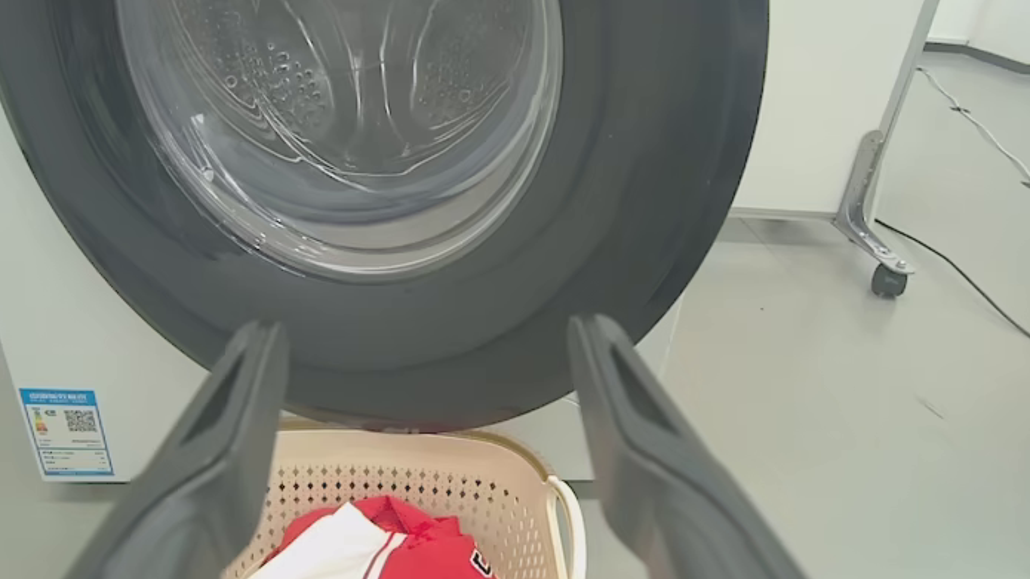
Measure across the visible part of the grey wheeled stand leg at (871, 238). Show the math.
Real span ≈ 24.5 cm
Edge pixels: (855, 157), (884, 296)
Span in the image = √((884 - 855)² + (296 - 157)²) = 142 px
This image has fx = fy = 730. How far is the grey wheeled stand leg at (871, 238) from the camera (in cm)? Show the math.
Depth = focal length · real span / span in the image = 730 · 24.5 / 142 = 126.0 cm
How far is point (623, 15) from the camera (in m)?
0.340
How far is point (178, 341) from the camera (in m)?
0.520
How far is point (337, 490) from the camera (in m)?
0.609
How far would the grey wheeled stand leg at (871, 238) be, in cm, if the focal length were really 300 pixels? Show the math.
Depth = focal length · real span / span in the image = 300 · 24.5 / 142 = 51.8 cm
